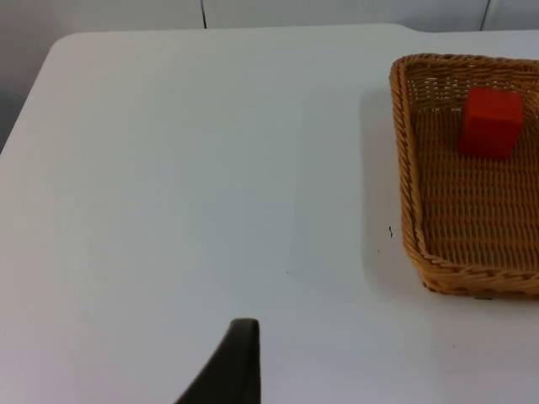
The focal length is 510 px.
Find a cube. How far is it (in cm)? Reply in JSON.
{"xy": [493, 121], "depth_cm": 51.1}
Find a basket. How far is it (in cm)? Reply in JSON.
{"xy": [470, 208], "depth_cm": 50.5}
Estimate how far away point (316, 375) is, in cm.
41.5
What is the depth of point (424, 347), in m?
0.428
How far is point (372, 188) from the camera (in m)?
0.545
